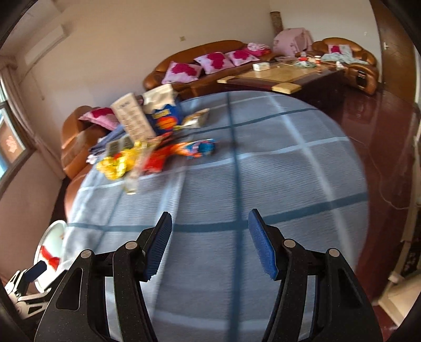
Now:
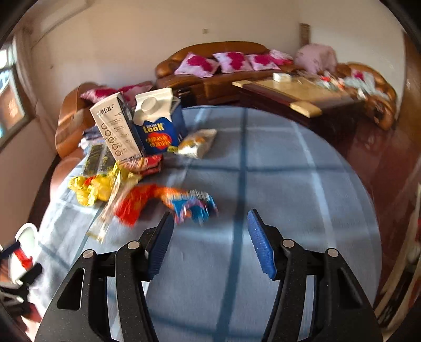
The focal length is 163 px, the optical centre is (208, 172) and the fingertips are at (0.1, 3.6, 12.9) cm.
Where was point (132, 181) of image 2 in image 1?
[153, 146]
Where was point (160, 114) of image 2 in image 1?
[166, 102]
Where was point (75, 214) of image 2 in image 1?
[104, 190]
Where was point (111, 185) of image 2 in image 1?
[137, 153]
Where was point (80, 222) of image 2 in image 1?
[110, 193]
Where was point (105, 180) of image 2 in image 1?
[133, 150]
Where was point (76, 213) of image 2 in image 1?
[106, 189]
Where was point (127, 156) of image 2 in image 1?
[143, 138]
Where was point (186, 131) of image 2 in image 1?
[186, 114]
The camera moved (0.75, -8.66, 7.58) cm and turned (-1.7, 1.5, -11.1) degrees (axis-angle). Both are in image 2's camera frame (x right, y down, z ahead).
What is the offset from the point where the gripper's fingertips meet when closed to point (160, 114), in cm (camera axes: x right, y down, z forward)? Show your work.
Same point in image 1: (166, 102)
Lens distortion: too large to triangulate
Depth ~ 24.4 cm
Right of the camera ~ -7.7 cm
Down from the camera ~ -9.5 cm
From the fingertips = (right, down, depth) - fingertips = (-7.7, -9.5, 24.4) - (0.1, 3.6, 12.9) = (-7.8, -13.1, 11.5) cm
Between the fingers? no
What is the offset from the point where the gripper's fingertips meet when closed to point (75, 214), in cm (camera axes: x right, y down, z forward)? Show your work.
Same point in image 1: (104, 190)
Lens distortion: too large to triangulate
Depth ~ 20.7 cm
Right of the camera ~ -23.2 cm
Down from the camera ~ 7.2 cm
From the fingertips = (right, down, depth) - fingertips = (-23.2, 7.2, 20.7) - (0.1, 3.6, 12.9) = (-23.3, 3.6, 7.8) cm
Between the fingers? no
